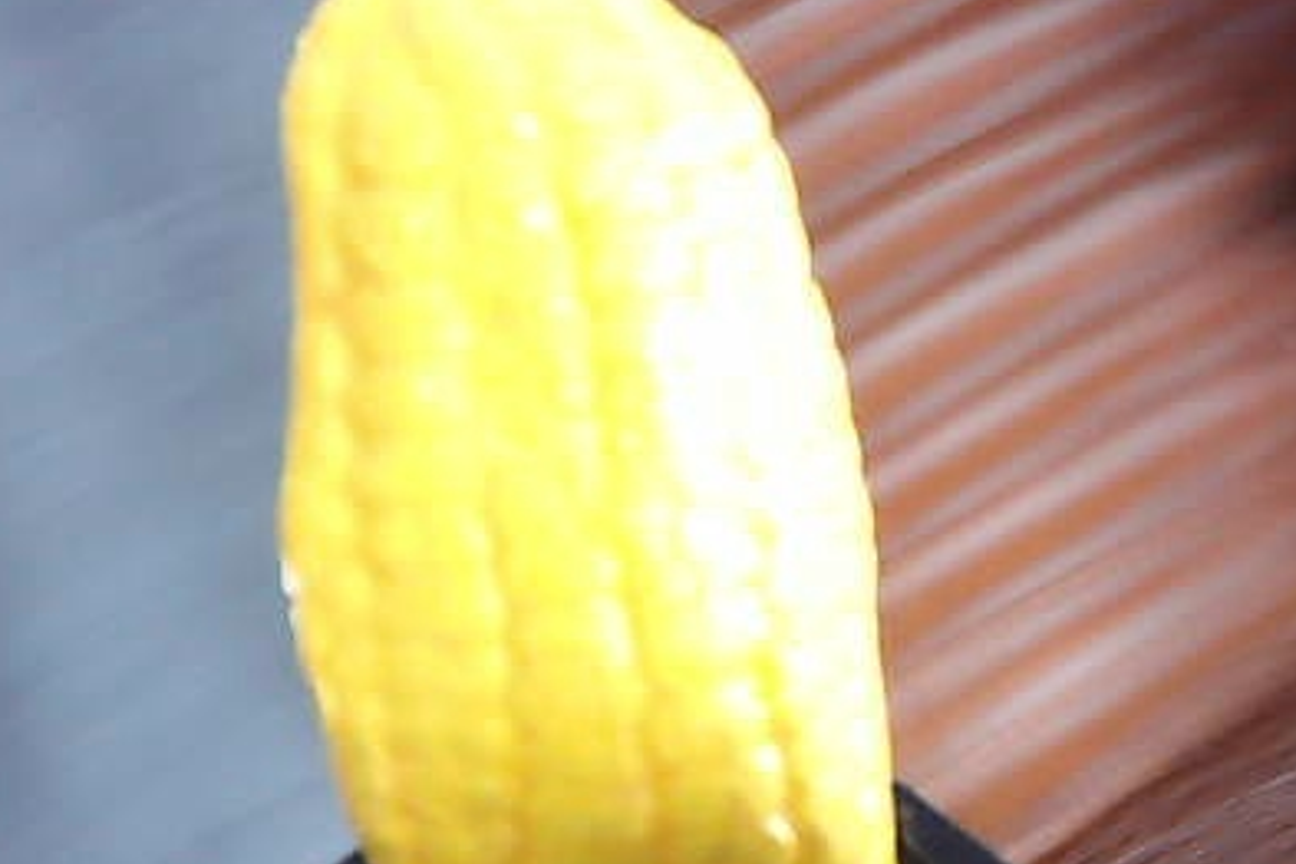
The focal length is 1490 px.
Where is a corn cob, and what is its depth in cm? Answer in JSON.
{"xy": [578, 638], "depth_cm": 9.3}
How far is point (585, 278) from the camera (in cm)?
9.2
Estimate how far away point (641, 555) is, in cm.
9.3
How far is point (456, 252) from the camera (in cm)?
9.2
